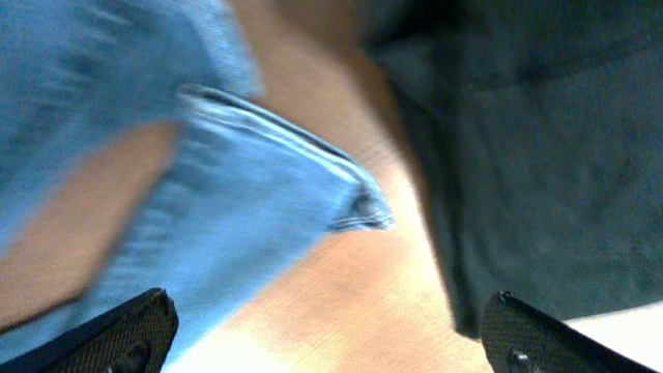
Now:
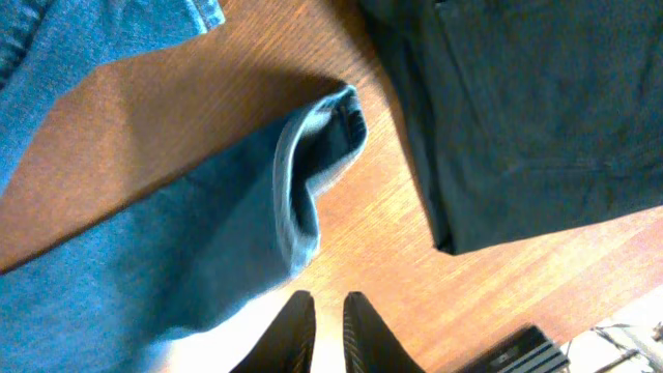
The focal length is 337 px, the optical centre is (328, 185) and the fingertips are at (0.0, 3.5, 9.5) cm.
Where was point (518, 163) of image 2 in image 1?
[548, 245]
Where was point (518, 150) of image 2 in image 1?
[549, 232]
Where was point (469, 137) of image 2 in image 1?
[498, 217]
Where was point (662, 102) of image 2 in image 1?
out of view
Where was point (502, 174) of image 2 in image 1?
[531, 255]
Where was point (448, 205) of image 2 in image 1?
[470, 284]
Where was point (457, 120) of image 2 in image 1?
[486, 200]
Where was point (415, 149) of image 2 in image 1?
[438, 226]
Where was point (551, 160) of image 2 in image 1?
[583, 243]
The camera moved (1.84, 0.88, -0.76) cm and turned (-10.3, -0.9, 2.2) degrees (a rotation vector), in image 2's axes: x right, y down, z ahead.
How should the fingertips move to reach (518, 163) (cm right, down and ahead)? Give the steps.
Match in image 1: (548, 245)
Lens distortion: small
Corrected for the turn = (548, 245) rotated by (10.3, 0.9, -2.2) degrees = (554, 176)
Parallax in x = 554 - 518 = 36 px
Pixels from centre = 554 - 328 = 226 px
Depth = (focal length * move right - pixels from centre * move ahead) / parallax = (337 * 1.84 - 226 * (-0.76)) / 36 = (620.08 - (-171.76)) / 36 = 791.84 / 36 = 22.0 cm
Right of the camera = (x - centre x) * depth / focal length = (518 - 328) * 22.0 / 337 = 12.4 cm
Down from the camera = (y - centre y) * depth / focal length = (163 - 185) * 22.0 / 337 = -1.4 cm
From the fingertips = (right, down, depth) - fingertips = (12.4, -1.4, 22.0) - (0.0, 3.5, 9.5) = (12.4, -4.9, 12.5) cm
Between the fingers? no
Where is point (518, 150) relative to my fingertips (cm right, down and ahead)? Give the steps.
Match in image 1: (549, 232)
Lens distortion: small
Corrected for the turn = (549, 232) rotated by (10.3, 0.9, -2.2) degrees = (556, 163)
Parallax in x = 556 - 518 = 38 px
Pixels from centre = 556 - 328 = 228 px
Depth = (focal length * move right - pixels from centre * move ahead) / parallax = (337 * 1.84 - 228 * (-0.76)) / 38 = (620.08 - (-173.28)) / 38 = 793.36 / 38 = 20.9 cm
Right of the camera = (x - centre x) * depth / focal length = (518 - 328) * 20.9 / 337 = 11.8 cm
Down from the camera = (y - centre y) * depth / focal length = (150 - 185) * 20.9 / 337 = -2.2 cm
From the fingertips = (right, down, depth) - fingertips = (11.8, -2.2, 20.9) - (0.0, 3.5, 9.5) = (11.8, -5.7, 11.4) cm
Between the fingers? no
